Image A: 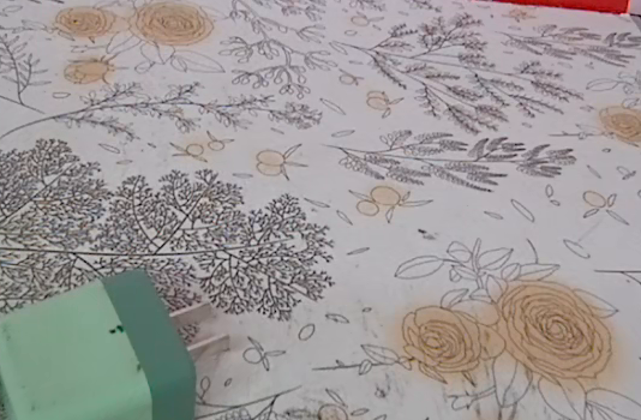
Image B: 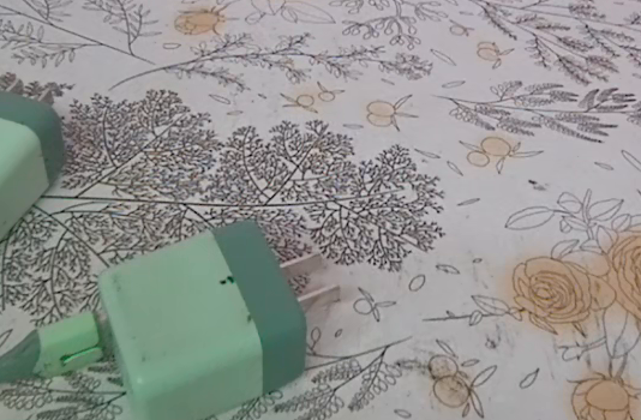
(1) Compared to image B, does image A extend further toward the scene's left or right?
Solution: right
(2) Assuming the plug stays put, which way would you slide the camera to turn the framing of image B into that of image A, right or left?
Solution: right
